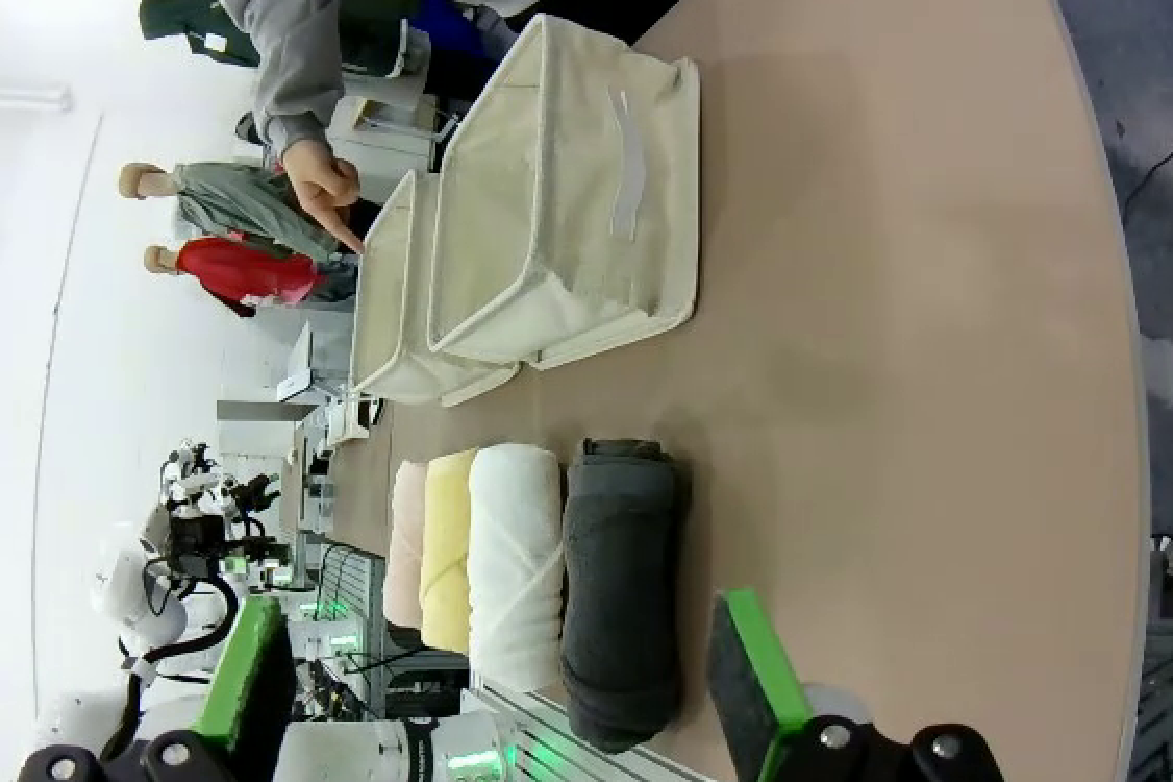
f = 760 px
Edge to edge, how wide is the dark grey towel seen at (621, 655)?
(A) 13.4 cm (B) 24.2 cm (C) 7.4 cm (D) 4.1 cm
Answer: (C) 7.4 cm
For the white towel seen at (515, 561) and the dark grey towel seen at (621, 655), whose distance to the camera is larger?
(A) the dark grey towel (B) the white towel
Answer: (B) the white towel
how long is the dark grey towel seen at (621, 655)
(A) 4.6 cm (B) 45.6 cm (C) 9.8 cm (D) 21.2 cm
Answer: (D) 21.2 cm
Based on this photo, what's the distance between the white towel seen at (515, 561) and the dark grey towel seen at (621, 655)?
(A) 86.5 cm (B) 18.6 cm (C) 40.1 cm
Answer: (B) 18.6 cm
